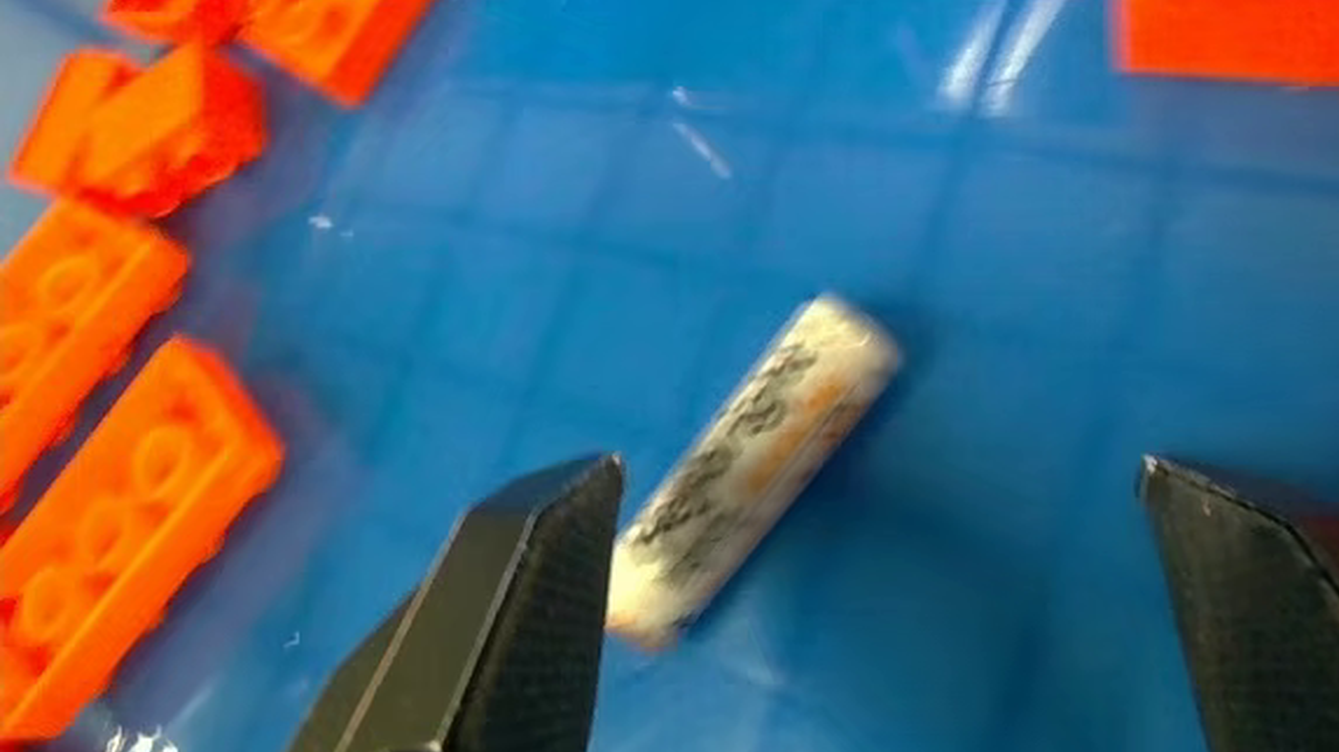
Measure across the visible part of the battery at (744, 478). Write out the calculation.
Real size ~ 1.4 cm
Opposite edges: (696, 440), (786, 511)
Size in pixels = sqrt((786 - 696)**2 + (511 - 440)**2) = 115 px
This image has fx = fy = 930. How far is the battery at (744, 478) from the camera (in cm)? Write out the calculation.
Distance from the camera = focal length * real size / size in pixels = 930 * 1.4 / 115 = 11.3 cm
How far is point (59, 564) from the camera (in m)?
0.155
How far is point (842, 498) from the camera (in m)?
0.119
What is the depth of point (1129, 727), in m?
0.098
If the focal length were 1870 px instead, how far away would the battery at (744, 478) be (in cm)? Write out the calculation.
Distance from the camera = focal length * real size / size in pixels = 1870 * 1.4 / 115 = 22.8 cm
